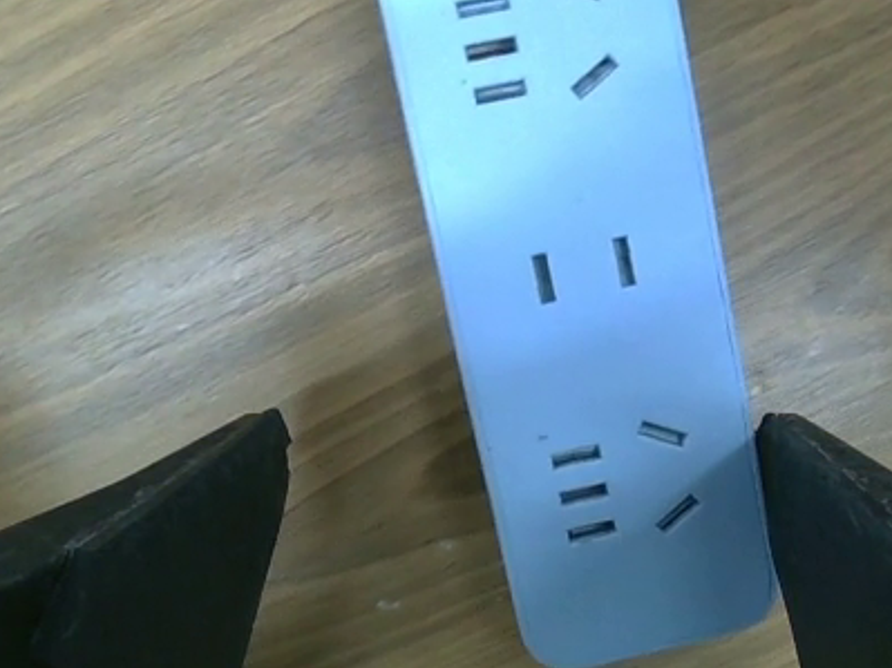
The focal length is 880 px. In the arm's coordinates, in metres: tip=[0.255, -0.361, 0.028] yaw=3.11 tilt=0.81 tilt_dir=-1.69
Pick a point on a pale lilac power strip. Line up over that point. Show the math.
Pale lilac power strip: at (582, 280)
Where the gripper would land: (519, 431)
Offset right in the image ≈ 0.009 m
Offset up in the image ≈ 0.026 m
Image right, in the arm's axes = (cos(yaw), sin(yaw)) = (cos(3.11), sin(3.11)) = (-1.000, 0.032)
Image up, in the arm's axes = (-sin(yaw), cos(yaw)) = (-0.032, -1.000)
Move = offset right × image right + offset up × image up = 0.009 × (-1.000, 0.032) + 0.026 × (-0.032, -1.000) = (-0.010, -0.026) m
Goal = tip + move = (0.255, -0.361) + (-0.010, -0.026) = (0.245, -0.387) m
Distance to move = √((-0.010)² + (-0.026)²) = 0.028 m
Lined up to begin with (within 0.02 m)? 0.028 ≥ 0.02, so no
